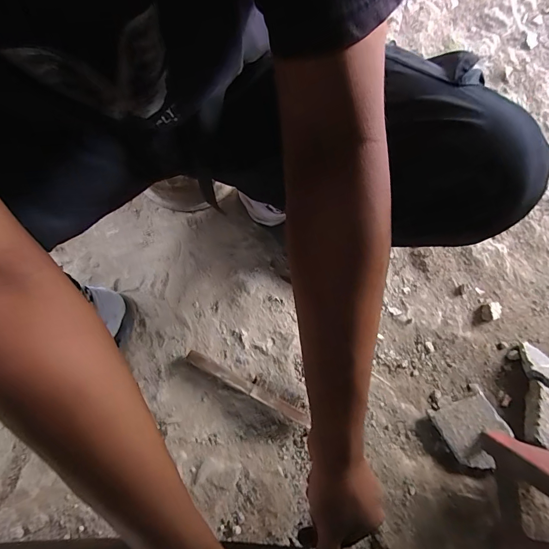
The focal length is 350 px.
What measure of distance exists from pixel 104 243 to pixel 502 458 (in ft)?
2.544

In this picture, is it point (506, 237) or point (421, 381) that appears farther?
point (506, 237)

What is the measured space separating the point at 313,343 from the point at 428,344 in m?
0.434

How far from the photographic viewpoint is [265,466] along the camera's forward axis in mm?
579

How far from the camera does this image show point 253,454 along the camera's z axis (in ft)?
1.929

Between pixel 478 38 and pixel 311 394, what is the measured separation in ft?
2.890

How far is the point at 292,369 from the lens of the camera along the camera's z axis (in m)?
0.628

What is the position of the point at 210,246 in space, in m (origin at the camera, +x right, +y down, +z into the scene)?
(-0.125, -0.056, 0.691)

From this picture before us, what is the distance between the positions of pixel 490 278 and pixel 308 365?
0.533 metres

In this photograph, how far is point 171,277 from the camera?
2.206 ft

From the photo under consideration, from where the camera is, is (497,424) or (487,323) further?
(487,323)

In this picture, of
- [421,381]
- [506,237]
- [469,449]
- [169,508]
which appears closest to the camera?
[169,508]

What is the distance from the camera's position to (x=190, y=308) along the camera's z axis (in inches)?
26.04

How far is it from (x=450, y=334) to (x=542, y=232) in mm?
290

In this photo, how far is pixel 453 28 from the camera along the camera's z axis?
31.22 inches

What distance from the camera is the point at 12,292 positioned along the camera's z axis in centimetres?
23.8

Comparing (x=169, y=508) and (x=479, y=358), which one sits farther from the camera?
(x=479, y=358)

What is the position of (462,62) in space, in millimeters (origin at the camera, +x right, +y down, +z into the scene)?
(154, -174, 290)

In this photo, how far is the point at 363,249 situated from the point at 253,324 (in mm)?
421

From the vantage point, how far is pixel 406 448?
0.592 metres

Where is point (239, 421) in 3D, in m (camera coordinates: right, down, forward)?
(-0.061, 0.255, 0.613)

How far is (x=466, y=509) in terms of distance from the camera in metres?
0.551

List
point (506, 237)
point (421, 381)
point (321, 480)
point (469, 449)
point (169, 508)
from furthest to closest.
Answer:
point (506, 237)
point (421, 381)
point (469, 449)
point (321, 480)
point (169, 508)
